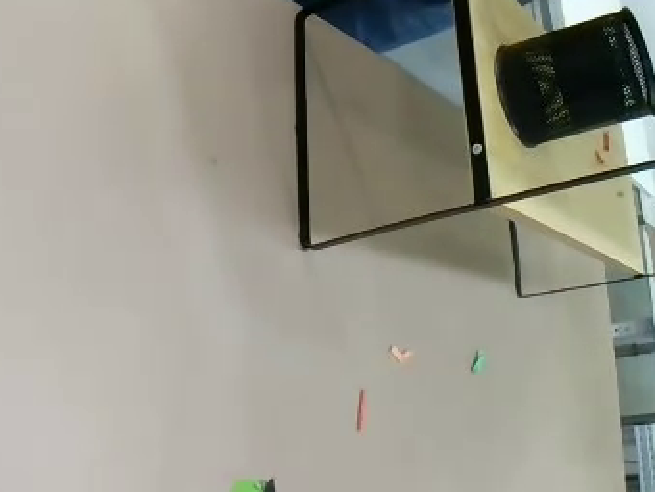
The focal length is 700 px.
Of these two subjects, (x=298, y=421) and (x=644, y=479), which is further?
(x=644, y=479)

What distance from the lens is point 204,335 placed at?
17.43 inches

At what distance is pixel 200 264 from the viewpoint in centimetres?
45.1

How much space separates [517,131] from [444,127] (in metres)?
0.272

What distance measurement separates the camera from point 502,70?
48.7 centimetres

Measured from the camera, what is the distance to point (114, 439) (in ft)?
1.222

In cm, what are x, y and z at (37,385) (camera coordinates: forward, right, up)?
(34.4, -15.6, -7.0)

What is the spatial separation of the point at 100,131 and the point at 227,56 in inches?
5.35

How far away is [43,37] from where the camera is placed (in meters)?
0.382

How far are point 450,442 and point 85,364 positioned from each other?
0.396 metres

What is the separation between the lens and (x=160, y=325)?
41.7 cm

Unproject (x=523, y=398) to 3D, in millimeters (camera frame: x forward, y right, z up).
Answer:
(792, 232, -182)

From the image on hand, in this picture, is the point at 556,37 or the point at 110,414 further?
the point at 556,37

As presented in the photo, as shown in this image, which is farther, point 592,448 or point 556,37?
point 592,448

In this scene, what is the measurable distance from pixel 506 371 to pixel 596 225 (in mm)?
236

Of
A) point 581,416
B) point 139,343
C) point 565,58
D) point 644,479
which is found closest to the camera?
point 139,343

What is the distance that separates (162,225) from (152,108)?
78 millimetres

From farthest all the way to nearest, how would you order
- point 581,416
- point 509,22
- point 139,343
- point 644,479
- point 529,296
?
point 644,479
point 581,416
point 529,296
point 509,22
point 139,343

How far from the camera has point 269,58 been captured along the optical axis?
1.791 ft

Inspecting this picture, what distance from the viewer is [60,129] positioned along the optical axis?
0.385 m

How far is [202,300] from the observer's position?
0.447 metres

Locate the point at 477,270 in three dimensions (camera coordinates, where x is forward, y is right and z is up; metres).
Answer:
(0.758, 0.165, -0.026)

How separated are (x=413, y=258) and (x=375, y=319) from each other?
0.308 ft
